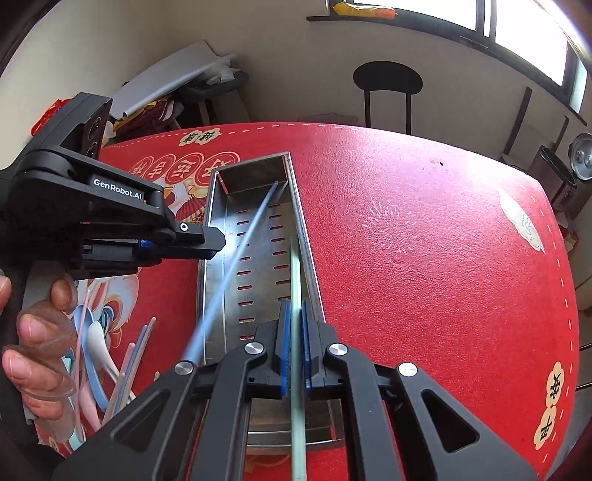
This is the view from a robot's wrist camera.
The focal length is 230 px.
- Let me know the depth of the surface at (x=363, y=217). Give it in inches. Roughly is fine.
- 10 inches.
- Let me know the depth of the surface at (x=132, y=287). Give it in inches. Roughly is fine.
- 9 inches.
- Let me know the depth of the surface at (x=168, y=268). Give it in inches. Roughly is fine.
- 9 inches.
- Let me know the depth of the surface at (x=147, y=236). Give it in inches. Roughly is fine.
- 4 inches.
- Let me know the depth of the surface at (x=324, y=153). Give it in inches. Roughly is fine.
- 12 inches.
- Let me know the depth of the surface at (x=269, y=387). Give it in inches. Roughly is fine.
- 3 inches.
